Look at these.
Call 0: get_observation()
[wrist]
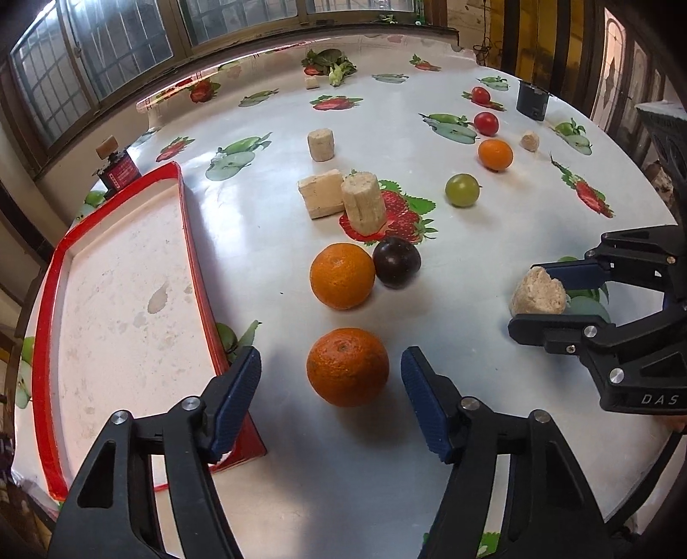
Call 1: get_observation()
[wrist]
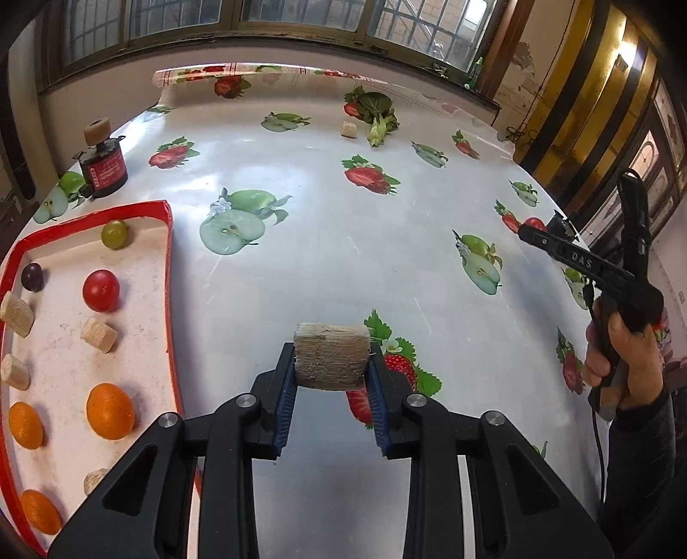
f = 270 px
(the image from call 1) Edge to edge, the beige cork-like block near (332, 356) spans 30mm.
